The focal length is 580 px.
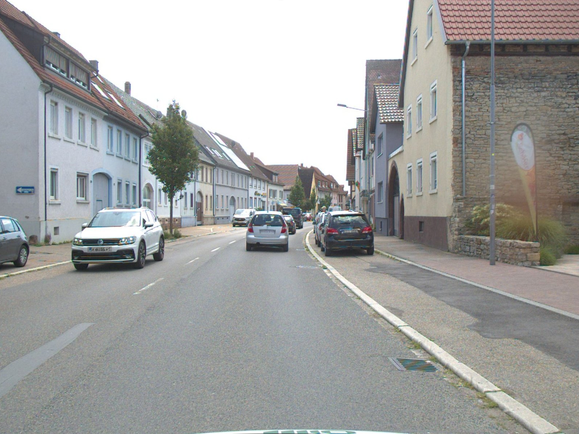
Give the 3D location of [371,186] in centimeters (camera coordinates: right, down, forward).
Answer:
(620, -220, 4412)

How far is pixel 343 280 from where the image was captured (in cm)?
1362

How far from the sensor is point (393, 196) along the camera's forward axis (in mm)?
34640

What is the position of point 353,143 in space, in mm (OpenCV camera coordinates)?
(6779, -7437, 61940)

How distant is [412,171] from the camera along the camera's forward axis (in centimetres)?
2688

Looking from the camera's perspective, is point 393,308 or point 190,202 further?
point 190,202

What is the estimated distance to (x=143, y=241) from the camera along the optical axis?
16214mm

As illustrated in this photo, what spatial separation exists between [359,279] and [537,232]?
5618mm

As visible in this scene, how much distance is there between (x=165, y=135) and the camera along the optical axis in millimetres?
36346

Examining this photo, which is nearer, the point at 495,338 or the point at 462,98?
the point at 495,338

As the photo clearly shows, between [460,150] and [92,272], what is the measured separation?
1286cm

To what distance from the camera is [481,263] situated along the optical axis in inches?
620

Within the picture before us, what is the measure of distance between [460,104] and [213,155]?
53121 mm

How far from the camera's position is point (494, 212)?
50.8ft

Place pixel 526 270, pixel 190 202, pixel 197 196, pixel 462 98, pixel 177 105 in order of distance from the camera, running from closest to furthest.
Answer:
pixel 526 270
pixel 462 98
pixel 177 105
pixel 190 202
pixel 197 196

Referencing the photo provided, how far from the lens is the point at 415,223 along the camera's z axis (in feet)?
86.2

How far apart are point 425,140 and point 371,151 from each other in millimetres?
18582

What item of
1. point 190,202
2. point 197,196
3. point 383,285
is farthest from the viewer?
point 197,196

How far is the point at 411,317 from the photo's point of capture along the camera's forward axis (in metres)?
8.76

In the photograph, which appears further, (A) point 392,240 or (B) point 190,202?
(B) point 190,202

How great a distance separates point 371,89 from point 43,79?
2573 cm

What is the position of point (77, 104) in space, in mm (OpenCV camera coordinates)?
(-10557, -5333, 28916)

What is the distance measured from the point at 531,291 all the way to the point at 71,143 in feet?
77.3
